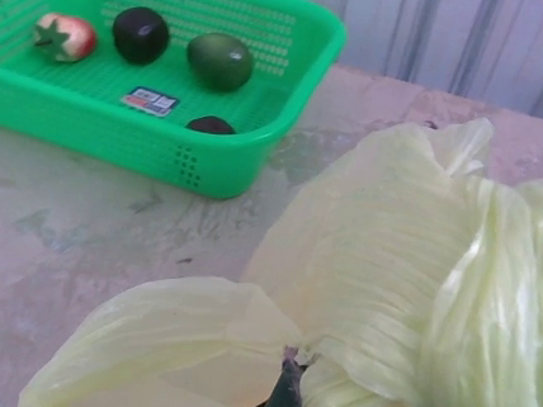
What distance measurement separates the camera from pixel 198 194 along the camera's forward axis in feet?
1.499

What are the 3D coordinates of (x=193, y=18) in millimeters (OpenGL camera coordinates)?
(-90, 214, -579)

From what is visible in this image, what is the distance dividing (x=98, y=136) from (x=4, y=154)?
111mm

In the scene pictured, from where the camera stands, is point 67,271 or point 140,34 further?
point 140,34

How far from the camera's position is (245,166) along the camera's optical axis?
0.414m

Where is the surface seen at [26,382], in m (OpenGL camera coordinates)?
(-0.158, -0.116, -0.329)

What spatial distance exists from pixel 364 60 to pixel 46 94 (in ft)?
1.444

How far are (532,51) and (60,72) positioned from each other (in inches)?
22.30

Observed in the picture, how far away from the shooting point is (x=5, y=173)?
0.460 m

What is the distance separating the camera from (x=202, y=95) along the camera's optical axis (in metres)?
0.554

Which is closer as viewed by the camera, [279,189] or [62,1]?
[279,189]

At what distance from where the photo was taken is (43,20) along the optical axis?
55.4 centimetres

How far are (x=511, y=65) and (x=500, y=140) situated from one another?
137 mm

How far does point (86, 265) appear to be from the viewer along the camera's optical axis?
0.396 metres

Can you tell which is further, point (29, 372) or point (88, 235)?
point (88, 235)

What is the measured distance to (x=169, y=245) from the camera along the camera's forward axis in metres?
0.415

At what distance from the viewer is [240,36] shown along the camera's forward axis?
1.868 ft
